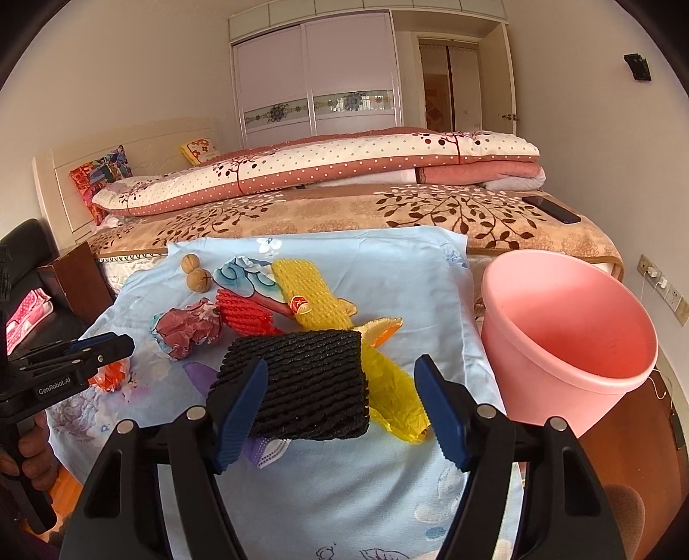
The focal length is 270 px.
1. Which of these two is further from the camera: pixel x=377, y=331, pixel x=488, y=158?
pixel x=488, y=158
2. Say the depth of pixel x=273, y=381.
14.5 centimeters
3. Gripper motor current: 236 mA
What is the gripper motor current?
The gripper motor current is 236 mA.
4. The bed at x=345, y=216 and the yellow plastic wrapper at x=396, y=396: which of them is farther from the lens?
the bed
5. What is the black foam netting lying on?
It is lying on top of other items on the light blue cloth.
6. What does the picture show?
A gripper reaches over assorted wrappers, foam netting and other small items on a light blue floral cloth, with a pink bin beside them and a bed behind.
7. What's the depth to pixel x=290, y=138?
241.9 centimeters
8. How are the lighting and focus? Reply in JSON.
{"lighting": "bright indoor", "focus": "mostly sharp"}
